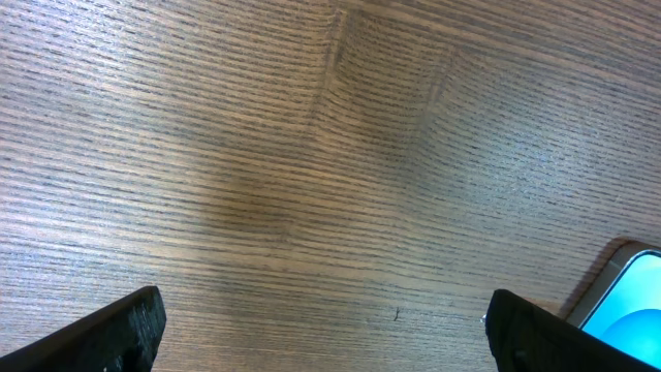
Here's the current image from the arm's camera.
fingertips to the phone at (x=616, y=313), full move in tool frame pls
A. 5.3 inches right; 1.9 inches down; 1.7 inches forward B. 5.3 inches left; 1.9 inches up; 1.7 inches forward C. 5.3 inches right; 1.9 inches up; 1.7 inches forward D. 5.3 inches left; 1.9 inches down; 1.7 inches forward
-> A.
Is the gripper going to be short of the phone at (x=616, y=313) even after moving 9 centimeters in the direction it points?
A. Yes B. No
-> B.
